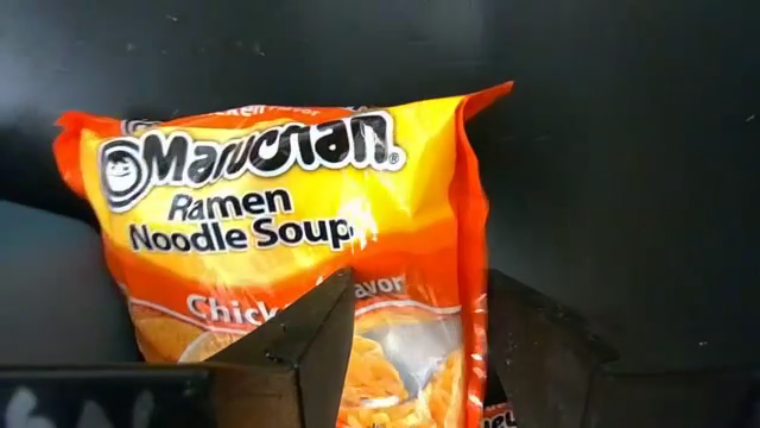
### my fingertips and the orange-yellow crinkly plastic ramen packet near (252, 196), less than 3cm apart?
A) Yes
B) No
B

